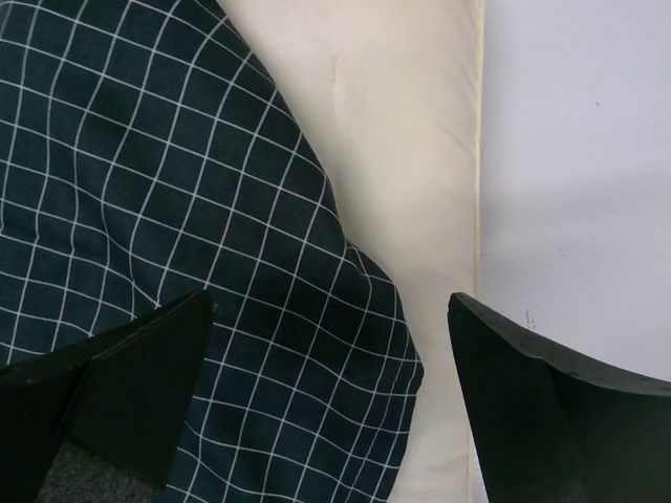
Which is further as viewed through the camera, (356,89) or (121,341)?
(356,89)

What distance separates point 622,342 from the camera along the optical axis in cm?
29.1

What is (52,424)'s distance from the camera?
2.74 inches

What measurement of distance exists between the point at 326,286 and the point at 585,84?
0.811ft

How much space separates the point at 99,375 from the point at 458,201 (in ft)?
0.846

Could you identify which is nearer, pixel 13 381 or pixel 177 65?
pixel 13 381

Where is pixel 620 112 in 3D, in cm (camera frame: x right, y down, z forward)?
(20.4, -10.1, 30.1)

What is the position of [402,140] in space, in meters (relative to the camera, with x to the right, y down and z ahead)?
(0.041, -0.078, 0.298)

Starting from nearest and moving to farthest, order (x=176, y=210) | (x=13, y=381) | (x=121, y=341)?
(x=13, y=381)
(x=121, y=341)
(x=176, y=210)

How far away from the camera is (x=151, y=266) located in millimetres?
224

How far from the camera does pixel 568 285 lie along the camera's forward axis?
0.293m

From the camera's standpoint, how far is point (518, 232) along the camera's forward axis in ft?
0.968

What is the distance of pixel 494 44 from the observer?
304mm

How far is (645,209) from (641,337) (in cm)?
9.3

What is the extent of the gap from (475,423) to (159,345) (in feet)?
0.301

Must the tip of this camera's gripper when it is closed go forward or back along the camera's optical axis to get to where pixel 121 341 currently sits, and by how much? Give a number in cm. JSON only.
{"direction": "back", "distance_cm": 5.4}

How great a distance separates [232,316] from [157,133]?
110 mm

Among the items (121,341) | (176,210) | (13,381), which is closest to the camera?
(13,381)

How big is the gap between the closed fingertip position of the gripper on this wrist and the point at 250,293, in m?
0.092

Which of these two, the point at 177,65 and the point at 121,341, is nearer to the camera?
the point at 121,341

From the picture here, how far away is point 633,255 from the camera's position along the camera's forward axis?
0.967 ft

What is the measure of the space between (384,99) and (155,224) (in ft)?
0.591

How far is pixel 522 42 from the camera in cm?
30.4

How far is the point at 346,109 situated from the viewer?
0.299m

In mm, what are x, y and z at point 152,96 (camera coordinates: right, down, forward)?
(-108, -85, 228)

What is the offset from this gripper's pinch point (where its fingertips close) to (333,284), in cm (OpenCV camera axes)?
(0.0, 0.1, 8.6)

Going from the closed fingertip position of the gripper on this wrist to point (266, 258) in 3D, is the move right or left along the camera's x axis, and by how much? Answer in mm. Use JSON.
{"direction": "left", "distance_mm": 38}
